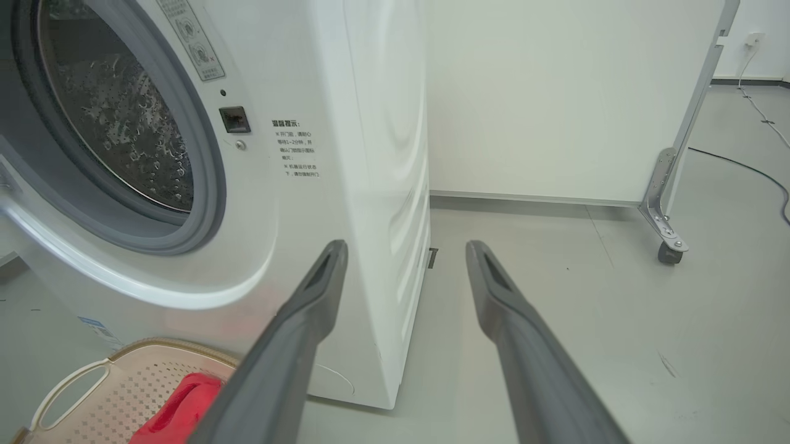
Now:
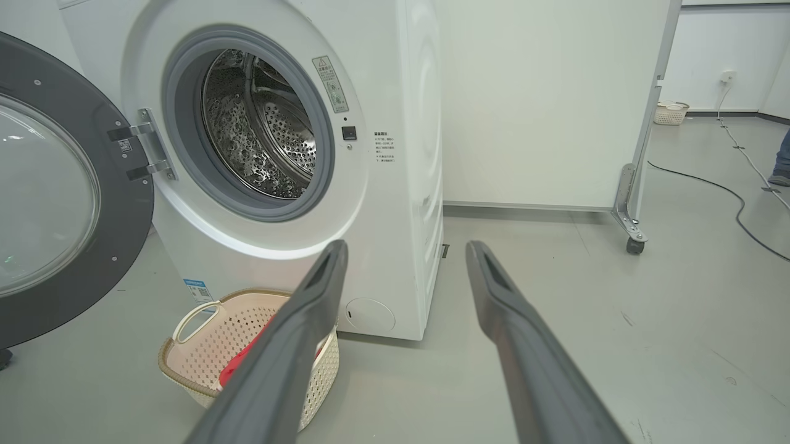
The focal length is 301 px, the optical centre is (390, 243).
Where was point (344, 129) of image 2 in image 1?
[225, 113]
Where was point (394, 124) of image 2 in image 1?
[308, 108]
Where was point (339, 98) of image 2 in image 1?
[204, 51]
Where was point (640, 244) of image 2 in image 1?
[678, 254]
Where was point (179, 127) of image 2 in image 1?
[1, 116]
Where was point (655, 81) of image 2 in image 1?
[716, 38]
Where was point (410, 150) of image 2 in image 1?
[347, 153]
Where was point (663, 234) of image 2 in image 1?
[700, 235]
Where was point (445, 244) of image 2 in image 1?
[433, 248]
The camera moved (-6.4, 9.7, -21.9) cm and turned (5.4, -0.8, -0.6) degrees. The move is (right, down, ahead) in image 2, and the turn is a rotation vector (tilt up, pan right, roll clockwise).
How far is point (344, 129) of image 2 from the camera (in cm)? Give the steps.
Same point in image 1: (225, 113)
Lens distortion: small
Corrected for the turn = (225, 113) rotated by (-5.4, 0.8, 0.6) degrees = (237, 145)
Shift in x = 237 - 344 = -107 px
Pixels from centre = 237 - 390 = -153 px
Depth = (focal length * move right - pixels from centre * move ahead) / shift = (301 * (-6.4) - (-153) * (-21.9)) / (-107) = (-1926.4 - 3350.7) / (-107) = -5277.1 / (-107) = 49.3 cm
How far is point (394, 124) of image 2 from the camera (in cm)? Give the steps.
Same point in image 1: (308, 108)
Lens distortion: small
Corrected for the turn = (308, 108) rotated by (-5.4, 0.8, 0.6) degrees = (317, 140)
Shift in x = 317 - 394 = -77 px
Pixels from centre = 317 - 390 = -73 px
Depth = (focal length * move right - pixels from centre * move ahead) / shift = (301 * (-6.4) - (-73) * (-21.9)) / (-77) = (-1926.4 - 1598.7) / (-77) = -3525.1 / (-77) = 45.8 cm
